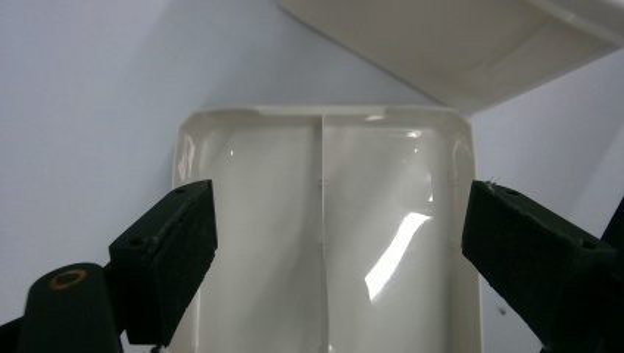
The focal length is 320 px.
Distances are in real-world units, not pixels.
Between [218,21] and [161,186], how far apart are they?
11.8 centimetres

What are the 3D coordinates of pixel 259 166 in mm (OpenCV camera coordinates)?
(-34, -7, 210)

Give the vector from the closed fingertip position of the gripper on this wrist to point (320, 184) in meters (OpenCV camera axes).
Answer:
(-0.004, -0.002, 0.095)

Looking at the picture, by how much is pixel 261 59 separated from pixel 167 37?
0.220 feet

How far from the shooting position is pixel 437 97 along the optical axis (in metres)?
0.21

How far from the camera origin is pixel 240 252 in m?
0.21

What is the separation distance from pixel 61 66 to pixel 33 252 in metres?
0.13

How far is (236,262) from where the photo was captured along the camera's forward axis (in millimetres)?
208

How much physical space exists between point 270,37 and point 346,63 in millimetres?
55

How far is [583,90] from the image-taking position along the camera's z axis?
0.679 ft

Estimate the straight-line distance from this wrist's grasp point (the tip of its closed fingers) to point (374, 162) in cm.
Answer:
10.1

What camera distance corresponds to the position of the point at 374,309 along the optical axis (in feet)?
0.67

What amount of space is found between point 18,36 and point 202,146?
5.97 inches

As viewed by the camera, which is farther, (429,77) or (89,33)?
(89,33)

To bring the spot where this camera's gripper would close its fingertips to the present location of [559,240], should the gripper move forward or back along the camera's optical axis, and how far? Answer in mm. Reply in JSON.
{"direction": "back", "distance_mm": 46}

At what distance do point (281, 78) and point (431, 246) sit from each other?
14.7cm

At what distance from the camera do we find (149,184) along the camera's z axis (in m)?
0.21

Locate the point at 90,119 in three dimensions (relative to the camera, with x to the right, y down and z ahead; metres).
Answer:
(-0.150, -0.039, 0.215)

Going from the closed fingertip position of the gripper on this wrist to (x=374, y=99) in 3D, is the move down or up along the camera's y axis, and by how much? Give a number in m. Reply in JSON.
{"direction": "up", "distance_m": 0.058}

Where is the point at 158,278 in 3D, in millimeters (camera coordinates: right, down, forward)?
(-32, 21, 66)

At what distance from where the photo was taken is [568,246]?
6.6cm

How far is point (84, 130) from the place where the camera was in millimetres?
215

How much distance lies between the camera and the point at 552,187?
8.04 inches
